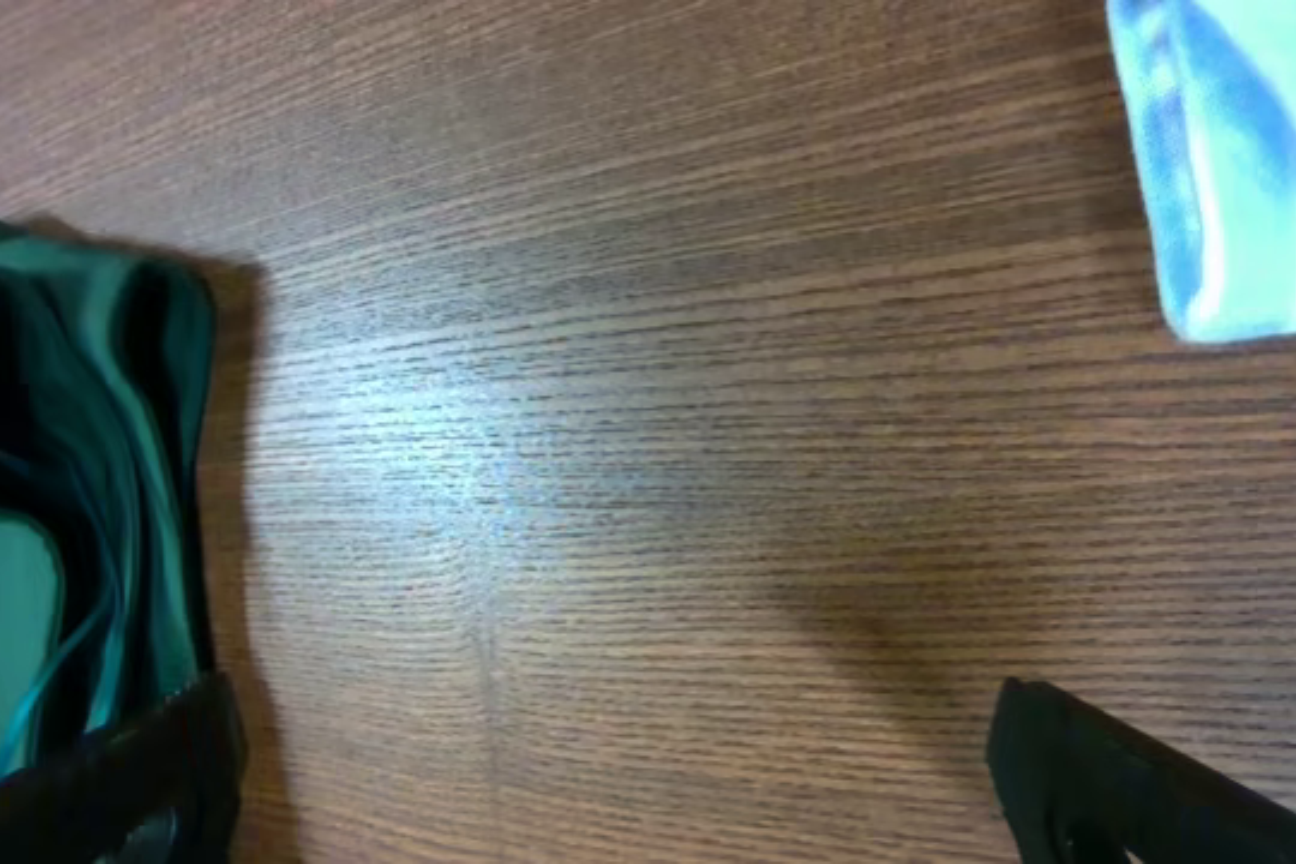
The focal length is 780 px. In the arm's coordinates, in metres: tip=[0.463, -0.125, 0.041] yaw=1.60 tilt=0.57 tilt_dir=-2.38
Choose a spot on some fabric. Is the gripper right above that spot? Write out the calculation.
Fabric: pixel (1263, 82)
Going straight down, the gripper lands at: (746, 616)
Error right in the image ≈ 0.068 m
Error up in the image ≈ 0.075 m
Image right, in the arm's axes = (cos(yaw), sin(yaw)) = (cos(1.60), sin(1.60)) = (-0.029, 1.000)
Image up, in the arm's axes = (-sin(yaw), cos(yaw)) = (-1.000, -0.029)
Move = error right · image right + error up · image up = 0.068 · (-0.029, 1.000) + 0.075 · (-1.000, -0.029) = (-0.077, 0.066) m
New position = tip + move = (0.463, -0.125) + (-0.077, 0.066) = (0.386, -0.059) m
Distance to move = √((-0.077)² + 0.066²) = 0.101 m
Lined up (within 0.02 m)? 0.101 ≥ 0.02, so no
